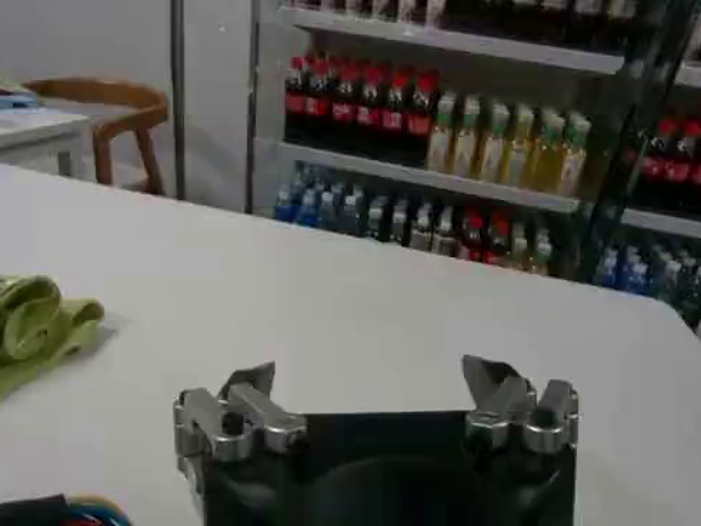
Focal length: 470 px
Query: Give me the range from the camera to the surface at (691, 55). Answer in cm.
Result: 113.2 cm
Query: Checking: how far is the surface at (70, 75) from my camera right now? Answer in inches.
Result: 85.0 in
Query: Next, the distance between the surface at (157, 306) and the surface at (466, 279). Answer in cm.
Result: 36.9 cm
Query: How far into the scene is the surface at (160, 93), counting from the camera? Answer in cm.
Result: 175.6 cm
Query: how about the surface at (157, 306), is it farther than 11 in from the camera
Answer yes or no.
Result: Yes
